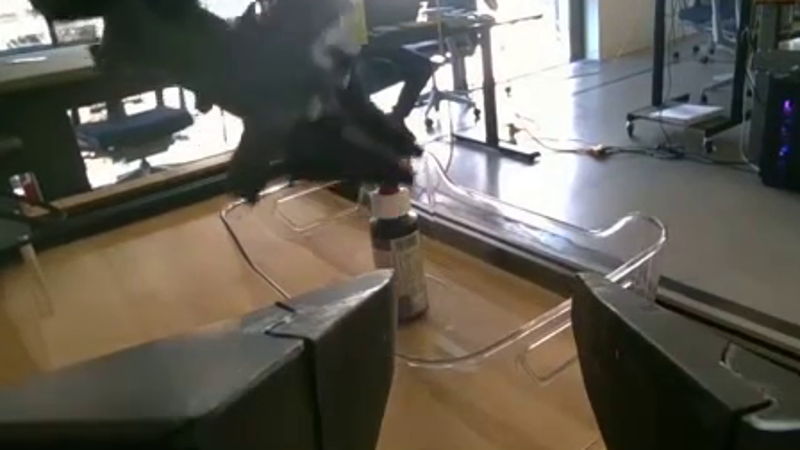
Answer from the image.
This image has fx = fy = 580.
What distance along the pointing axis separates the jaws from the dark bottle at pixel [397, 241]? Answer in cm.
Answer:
Approx. 27.4 cm.
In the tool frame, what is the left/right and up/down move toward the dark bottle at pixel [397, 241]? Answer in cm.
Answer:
Left by 4.0 cm, down by 11.7 cm.
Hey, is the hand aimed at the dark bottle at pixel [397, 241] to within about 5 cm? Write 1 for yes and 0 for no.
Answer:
0
